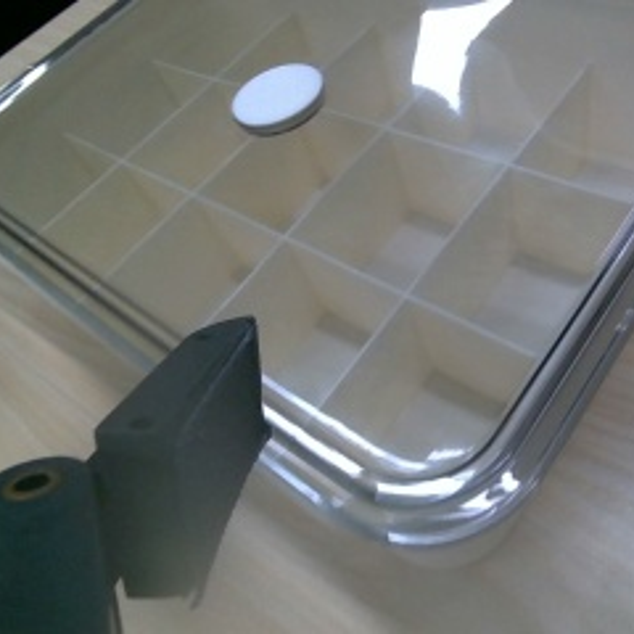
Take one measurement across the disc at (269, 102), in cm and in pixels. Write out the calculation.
True span ≈ 3.5 cm
Endpoints: (233, 117), (323, 81)
Span in the image = √((323 − 233)² + (117 − 81)²) = 97 px
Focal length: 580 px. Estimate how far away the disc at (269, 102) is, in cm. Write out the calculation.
Distance from the camera = focal length × true span ÷ span in the image = 580 × 3.5 ÷ 97 = 20.9 cm
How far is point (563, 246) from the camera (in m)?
0.216
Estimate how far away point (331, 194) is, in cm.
21.6
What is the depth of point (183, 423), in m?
0.069
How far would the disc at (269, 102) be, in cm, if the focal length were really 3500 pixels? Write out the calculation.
Distance from the camera = focal length × true span ÷ span in the image = 3500 × 3.5 ÷ 97 = 126.3 cm
